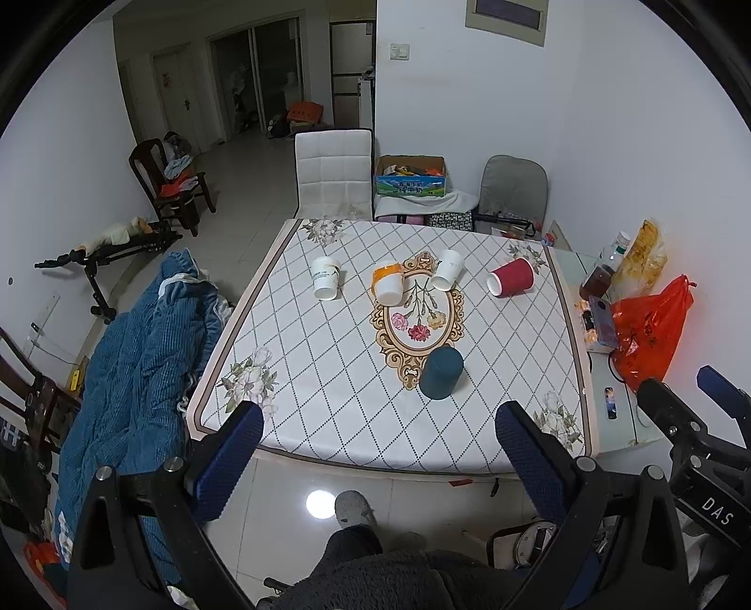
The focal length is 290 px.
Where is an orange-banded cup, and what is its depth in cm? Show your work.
Location: (389, 284)
Opposite edges: (387, 265), (387, 306)
Apparent size = 306 - 265 = 41 px
True size ≈ 9.6 cm
Distance from the camera = focal length × true size / apparent size = 290 × 9.6 / 41 = 67.9 cm
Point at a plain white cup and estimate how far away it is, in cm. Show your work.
Location: (448, 269)
Opposite edges: (439, 290), (457, 251)
Apparent size = √((457 - 439)² + (290 - 251)²) = 43 px
True size ≈ 11.1 cm
Distance from the camera = focal length × true size / apparent size = 290 × 11.1 / 43 = 74.9 cm
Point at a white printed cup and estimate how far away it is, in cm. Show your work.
Location: (325, 278)
Opposite edges: (325, 256), (325, 300)
Apparent size = 300 - 256 = 44 px
True size ≈ 10.9 cm
Distance from the camera = focal length × true size / apparent size = 290 × 10.9 / 44 = 71.8 cm
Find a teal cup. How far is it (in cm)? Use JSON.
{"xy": [441, 373], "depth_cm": 47.2}
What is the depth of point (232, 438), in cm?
8.3
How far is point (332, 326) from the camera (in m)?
0.65
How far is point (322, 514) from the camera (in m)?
0.96
